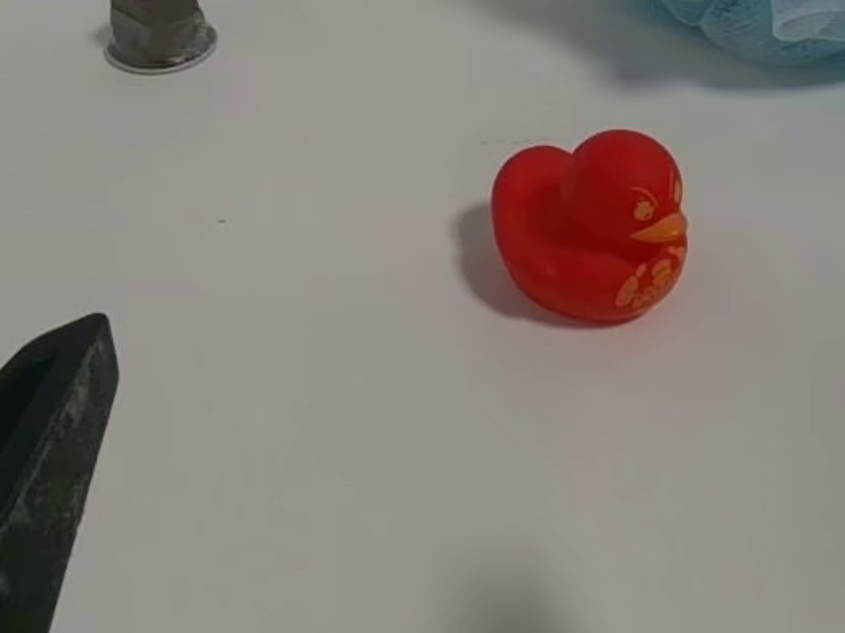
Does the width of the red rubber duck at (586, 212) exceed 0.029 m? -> Yes
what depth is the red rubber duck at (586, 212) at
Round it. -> Around 23 cm
